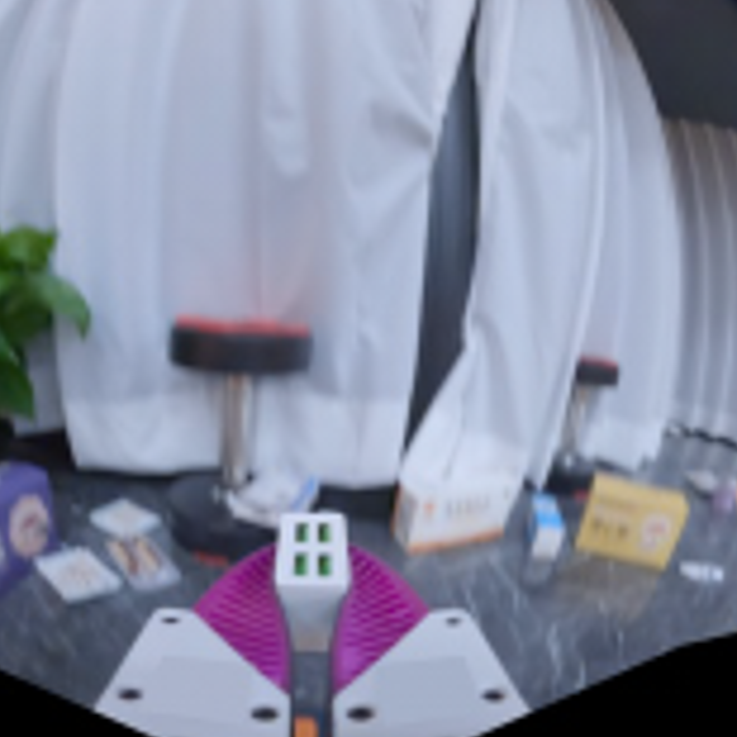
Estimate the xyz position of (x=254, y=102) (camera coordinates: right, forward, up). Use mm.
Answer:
(-118, 390, 307)

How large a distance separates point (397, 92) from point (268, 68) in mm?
153

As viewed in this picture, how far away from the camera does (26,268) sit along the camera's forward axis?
334 millimetres

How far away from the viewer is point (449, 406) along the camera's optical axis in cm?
56.9

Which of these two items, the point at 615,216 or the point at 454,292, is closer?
the point at 454,292

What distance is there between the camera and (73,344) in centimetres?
42.6

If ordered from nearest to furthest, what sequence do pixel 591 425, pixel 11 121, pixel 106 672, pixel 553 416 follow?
pixel 106 672
pixel 11 121
pixel 553 416
pixel 591 425

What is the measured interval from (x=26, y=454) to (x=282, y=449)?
458 millimetres

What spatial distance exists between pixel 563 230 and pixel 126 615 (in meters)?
0.72

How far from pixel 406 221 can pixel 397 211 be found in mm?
20

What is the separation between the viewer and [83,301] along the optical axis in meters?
0.39

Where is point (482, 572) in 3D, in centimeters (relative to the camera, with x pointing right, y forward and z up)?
(15.0, 46.1, -25.0)

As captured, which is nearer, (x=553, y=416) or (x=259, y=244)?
(x=259, y=244)

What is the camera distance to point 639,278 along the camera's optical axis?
0.83 m

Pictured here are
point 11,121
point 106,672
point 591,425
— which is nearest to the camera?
point 106,672

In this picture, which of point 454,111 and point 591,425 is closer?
point 454,111

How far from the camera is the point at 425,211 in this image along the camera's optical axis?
0.51 m

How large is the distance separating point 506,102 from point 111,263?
596 millimetres

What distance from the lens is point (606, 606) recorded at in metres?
0.38

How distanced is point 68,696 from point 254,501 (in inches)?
11.75

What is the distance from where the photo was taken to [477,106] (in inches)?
21.15

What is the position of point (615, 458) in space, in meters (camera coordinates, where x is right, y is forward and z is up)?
(0.639, 0.902, -0.216)

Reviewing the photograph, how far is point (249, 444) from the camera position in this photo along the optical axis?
1.745ft
